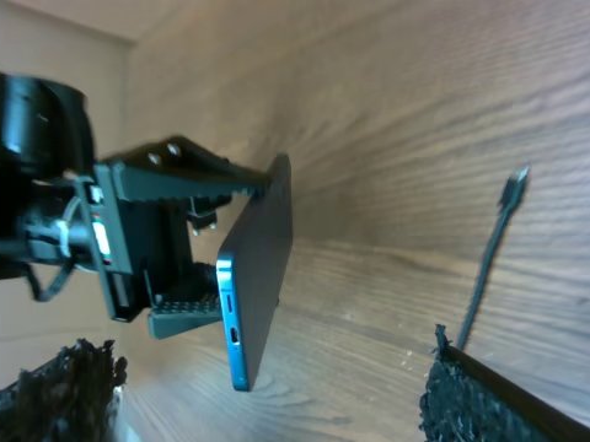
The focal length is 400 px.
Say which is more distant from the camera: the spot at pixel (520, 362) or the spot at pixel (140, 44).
The spot at pixel (140, 44)
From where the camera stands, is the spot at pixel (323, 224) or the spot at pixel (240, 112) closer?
The spot at pixel (323, 224)
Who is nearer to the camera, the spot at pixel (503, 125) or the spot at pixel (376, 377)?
The spot at pixel (503, 125)
